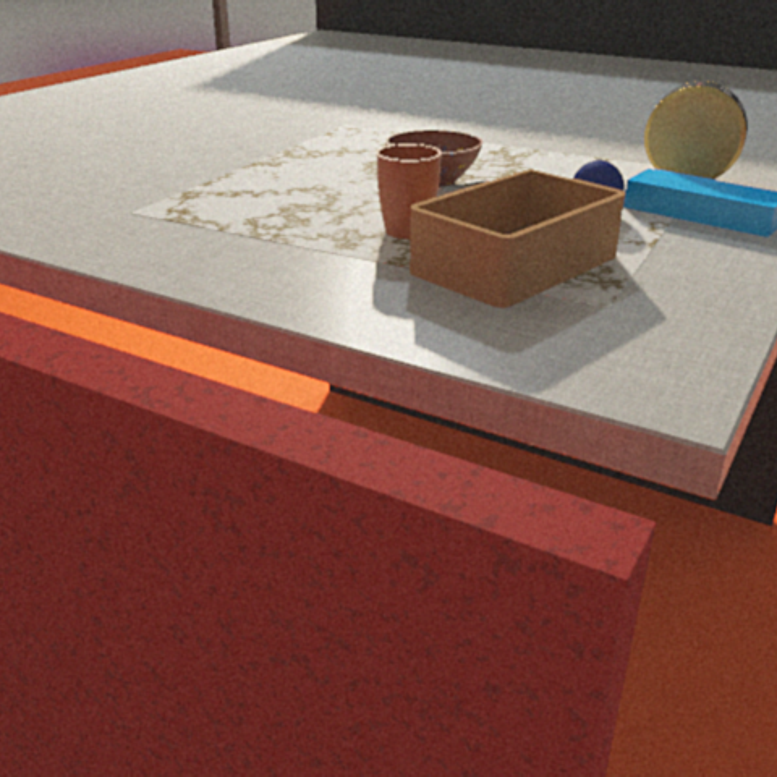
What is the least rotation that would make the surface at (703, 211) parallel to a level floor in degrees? 90°
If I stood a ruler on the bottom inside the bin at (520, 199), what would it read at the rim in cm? 4.2 cm
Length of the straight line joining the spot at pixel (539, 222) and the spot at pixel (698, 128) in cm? 20.3 cm
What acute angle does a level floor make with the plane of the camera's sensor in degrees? 60°
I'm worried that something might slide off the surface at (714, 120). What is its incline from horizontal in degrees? 90°
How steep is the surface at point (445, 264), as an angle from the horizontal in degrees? 90°
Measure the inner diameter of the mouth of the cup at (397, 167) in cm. 4.5 cm
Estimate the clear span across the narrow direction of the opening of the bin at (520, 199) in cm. 7.7 cm
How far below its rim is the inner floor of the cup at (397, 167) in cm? 5.9 cm
